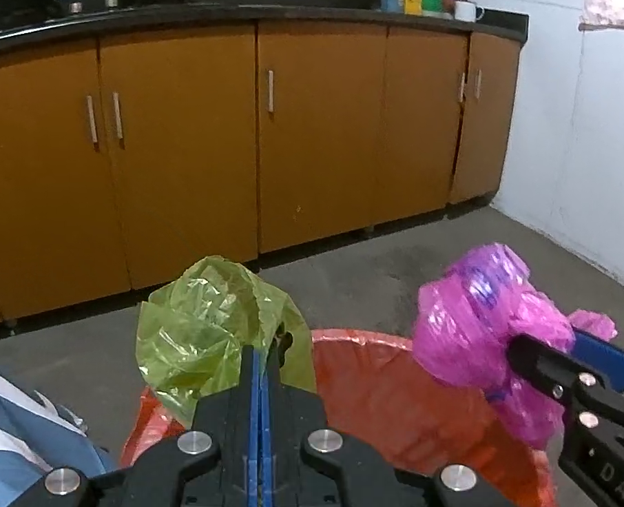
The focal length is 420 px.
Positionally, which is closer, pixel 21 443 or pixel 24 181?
pixel 21 443

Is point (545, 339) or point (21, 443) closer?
point (545, 339)

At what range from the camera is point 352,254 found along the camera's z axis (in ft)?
4.60

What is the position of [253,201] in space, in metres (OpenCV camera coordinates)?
(-0.158, -0.141, 1.138)

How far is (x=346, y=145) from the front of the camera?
1209 millimetres

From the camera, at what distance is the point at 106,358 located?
36.87 inches

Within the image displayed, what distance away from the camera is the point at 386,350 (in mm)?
344

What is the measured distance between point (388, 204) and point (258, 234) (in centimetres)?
47.9

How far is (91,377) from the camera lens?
0.88 meters

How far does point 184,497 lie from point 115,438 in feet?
2.80

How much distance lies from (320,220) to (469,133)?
0.67m

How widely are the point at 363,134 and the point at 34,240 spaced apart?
0.94m

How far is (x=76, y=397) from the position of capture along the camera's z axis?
82.3 cm

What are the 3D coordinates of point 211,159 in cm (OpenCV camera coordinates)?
(-24.6, -23.3, 101.2)

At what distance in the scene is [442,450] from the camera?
0.33m

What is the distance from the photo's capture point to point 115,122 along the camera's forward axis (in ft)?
2.75

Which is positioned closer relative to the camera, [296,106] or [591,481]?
[591,481]
